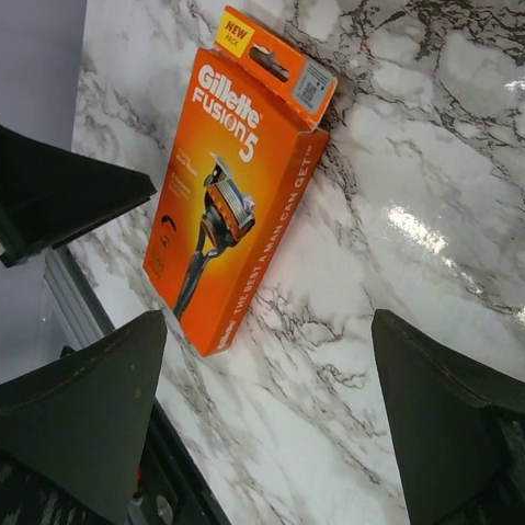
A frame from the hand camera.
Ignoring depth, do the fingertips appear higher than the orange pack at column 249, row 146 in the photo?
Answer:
no
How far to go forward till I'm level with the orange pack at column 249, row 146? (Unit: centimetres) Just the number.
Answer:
12.2
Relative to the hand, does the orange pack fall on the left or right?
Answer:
left
